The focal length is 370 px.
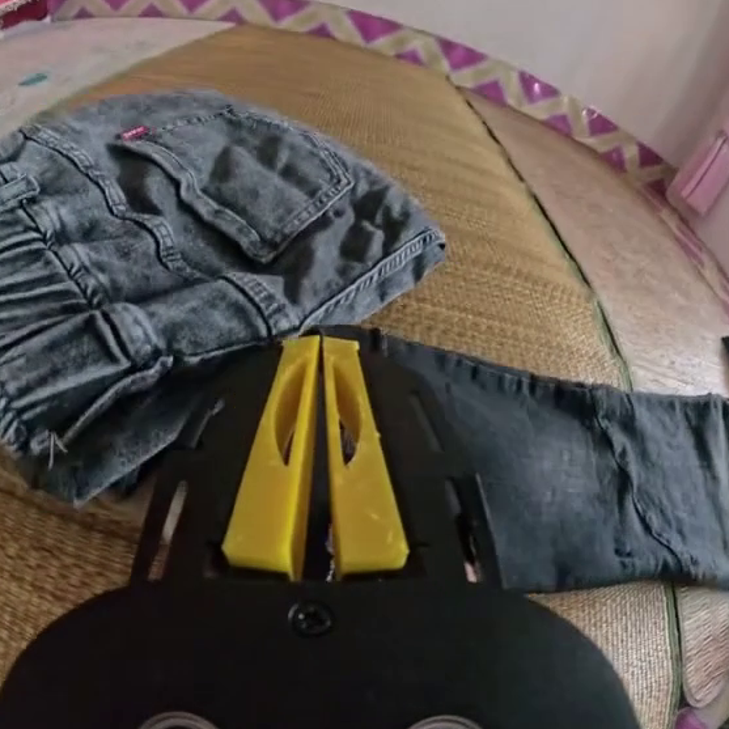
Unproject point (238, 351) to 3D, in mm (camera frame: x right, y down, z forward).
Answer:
(-64, -6, 180)

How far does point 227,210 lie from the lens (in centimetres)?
24.9

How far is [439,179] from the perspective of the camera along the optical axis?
25.42 inches

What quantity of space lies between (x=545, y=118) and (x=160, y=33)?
1.932m

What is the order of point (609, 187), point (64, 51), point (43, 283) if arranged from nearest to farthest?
point (43, 283), point (64, 51), point (609, 187)

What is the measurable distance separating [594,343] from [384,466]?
21.55 inches

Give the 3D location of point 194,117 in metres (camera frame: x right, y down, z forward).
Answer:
(-0.168, -0.251, 0.295)

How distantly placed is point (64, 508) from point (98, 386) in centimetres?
16.3

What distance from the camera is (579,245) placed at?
28.50 inches

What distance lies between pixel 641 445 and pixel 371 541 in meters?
0.505

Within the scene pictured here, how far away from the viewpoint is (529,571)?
0.889ft

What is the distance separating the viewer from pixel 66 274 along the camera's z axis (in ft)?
0.469

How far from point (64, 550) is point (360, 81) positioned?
4.232ft

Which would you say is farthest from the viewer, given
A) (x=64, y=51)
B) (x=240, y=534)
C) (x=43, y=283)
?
(x=64, y=51)

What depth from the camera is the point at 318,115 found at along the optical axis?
68.5cm

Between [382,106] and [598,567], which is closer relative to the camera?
[598,567]

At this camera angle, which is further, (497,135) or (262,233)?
(497,135)

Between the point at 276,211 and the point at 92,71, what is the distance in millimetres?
976

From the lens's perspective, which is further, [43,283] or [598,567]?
[598,567]

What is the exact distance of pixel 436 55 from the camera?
1411mm

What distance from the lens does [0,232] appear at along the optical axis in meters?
0.132

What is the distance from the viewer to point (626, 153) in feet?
5.665

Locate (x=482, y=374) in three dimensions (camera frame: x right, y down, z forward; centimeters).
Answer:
(12.3, 1.2, 37.5)
